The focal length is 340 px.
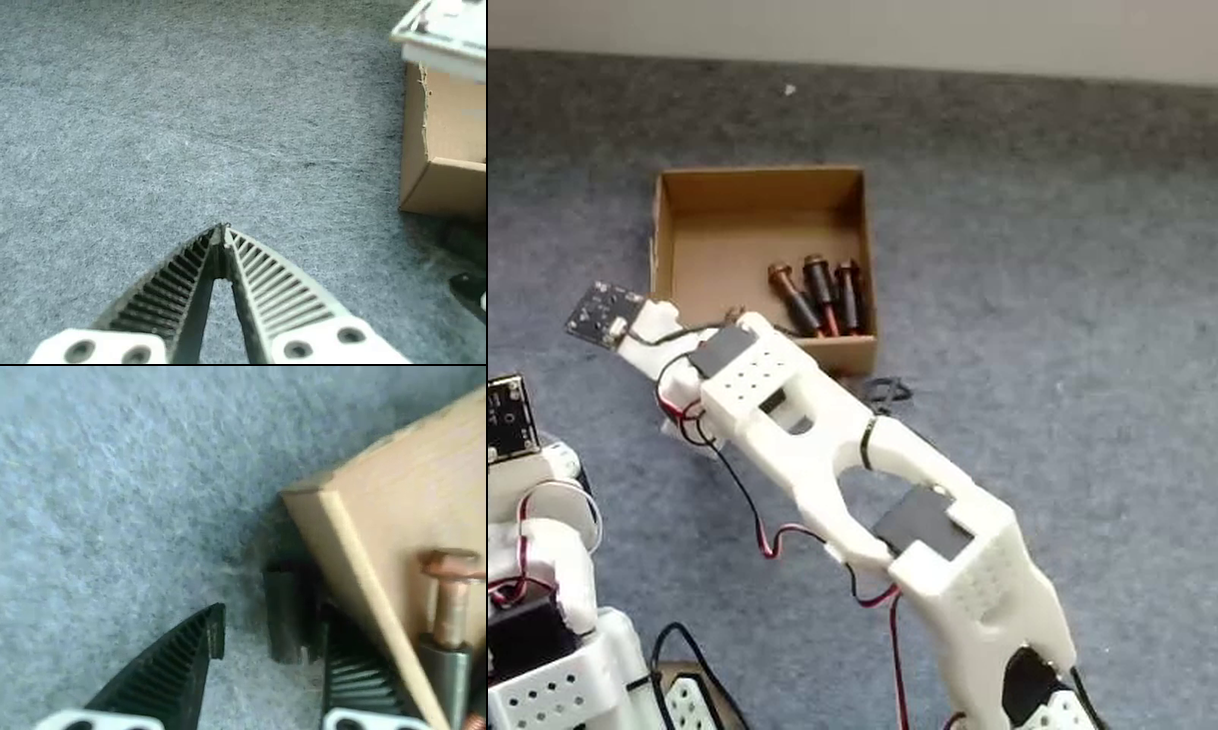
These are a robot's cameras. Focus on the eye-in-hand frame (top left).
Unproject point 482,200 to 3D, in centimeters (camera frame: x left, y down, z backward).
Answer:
(-11.6, 0.9, -16.7)

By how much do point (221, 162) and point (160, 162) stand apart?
0.044 metres

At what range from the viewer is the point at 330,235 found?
0.650ft

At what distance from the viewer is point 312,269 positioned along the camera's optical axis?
0.623 feet

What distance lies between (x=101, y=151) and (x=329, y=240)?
0.174 meters

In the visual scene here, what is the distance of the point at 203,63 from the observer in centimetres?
29.1

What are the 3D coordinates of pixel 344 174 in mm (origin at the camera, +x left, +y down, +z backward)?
(-64, -4, -218)

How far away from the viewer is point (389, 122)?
234mm

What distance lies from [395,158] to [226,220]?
4.53 inches

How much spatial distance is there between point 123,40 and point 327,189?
24.0cm

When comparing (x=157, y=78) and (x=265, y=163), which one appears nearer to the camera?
(x=265, y=163)

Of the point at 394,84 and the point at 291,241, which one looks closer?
the point at 291,241

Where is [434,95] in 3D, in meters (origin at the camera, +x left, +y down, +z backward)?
(-0.132, -0.060, -0.238)

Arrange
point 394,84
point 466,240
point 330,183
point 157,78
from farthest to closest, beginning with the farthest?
point 157,78 > point 394,84 > point 330,183 > point 466,240

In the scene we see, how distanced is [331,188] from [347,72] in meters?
0.104

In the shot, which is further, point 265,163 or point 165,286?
point 265,163

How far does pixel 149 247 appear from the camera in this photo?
210 millimetres

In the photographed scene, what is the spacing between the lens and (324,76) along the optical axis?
0.866 ft

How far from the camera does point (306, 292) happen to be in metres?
0.094

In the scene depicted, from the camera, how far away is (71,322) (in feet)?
0.631

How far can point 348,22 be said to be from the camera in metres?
0.293

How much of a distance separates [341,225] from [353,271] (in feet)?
0.090

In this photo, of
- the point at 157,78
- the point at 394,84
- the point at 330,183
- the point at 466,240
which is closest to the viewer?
the point at 466,240
